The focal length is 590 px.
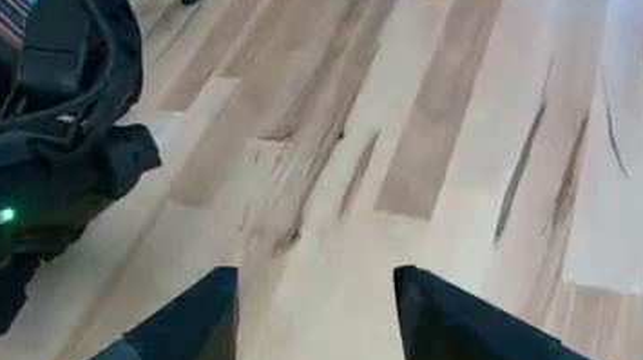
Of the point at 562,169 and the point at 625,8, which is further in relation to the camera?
the point at 625,8

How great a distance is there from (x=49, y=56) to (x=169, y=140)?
215mm

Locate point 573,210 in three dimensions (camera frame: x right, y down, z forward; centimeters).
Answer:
(16.5, 2.1, 41.1)

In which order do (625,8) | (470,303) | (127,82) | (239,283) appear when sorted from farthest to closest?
1. (625,8)
2. (239,283)
3. (127,82)
4. (470,303)

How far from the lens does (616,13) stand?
0.530 metres

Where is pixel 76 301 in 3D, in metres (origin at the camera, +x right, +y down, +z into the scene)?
(-0.197, 0.098, 0.449)

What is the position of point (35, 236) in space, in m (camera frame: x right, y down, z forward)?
(-0.176, 0.034, 0.340)

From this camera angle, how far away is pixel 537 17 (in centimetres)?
55.1

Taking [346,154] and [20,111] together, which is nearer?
[20,111]

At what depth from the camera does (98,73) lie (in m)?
0.347

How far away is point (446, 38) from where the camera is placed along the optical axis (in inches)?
22.02

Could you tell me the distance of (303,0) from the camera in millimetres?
661

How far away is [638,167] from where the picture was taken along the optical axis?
1.389 feet

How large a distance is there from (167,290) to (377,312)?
16.1 cm

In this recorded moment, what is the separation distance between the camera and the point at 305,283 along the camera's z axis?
16.41 inches

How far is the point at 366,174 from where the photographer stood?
0.471 meters

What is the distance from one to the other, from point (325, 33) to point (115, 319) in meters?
0.353

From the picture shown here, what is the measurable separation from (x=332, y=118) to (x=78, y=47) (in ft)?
0.789

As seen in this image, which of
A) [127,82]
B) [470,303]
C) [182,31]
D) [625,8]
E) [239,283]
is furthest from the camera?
[182,31]

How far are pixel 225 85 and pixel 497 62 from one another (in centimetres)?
25.5

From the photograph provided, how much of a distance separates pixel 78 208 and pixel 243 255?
0.133m

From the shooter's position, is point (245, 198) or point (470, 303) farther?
point (245, 198)

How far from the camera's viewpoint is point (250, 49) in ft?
2.046
